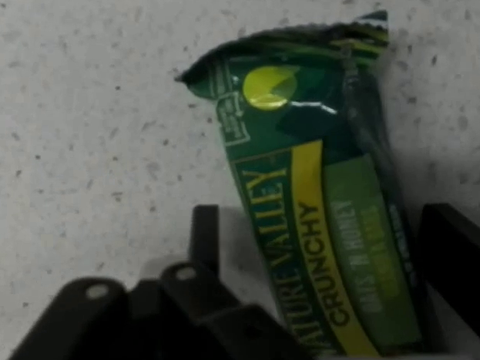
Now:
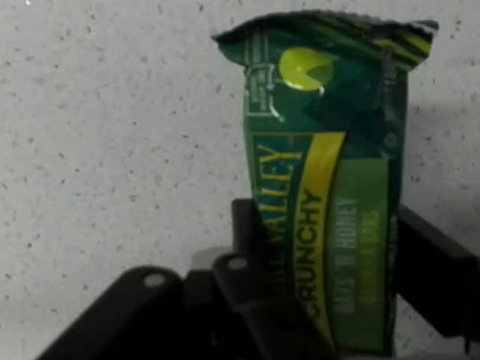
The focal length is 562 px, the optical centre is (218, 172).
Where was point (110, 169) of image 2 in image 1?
[85, 156]
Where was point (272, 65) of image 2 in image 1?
moved
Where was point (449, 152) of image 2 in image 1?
out of view
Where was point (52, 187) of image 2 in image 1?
[3, 182]
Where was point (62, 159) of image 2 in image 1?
[16, 142]
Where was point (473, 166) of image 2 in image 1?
out of view
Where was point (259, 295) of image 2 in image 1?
on the gripper
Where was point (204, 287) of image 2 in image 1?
on the gripper
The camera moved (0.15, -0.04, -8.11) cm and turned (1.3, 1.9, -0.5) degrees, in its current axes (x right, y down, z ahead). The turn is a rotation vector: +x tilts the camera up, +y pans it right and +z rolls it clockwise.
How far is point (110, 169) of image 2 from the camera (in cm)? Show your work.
Same point in image 1: (85, 156)
Lens distortion: small
Without the rotation = (85, 156) rotated by (-1.3, -1.9, 0.5) degrees = (65, 167)
Shift in x = 65 - 110 = -45 px
Pixels from centre = 65 - 218 = -153 px
Depth = (focal length * move right - pixels from centre * move ahead) / shift = (562 * 0.15 - (-153) * (-8.11)) / (-45) = (84.3 - 1240.83) / (-45) = -1156.53 / (-45) = 25.7 cm
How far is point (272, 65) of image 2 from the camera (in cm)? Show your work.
Same point in image 1: it moved, so can't triangulate
Depth ≈ 13.6 cm
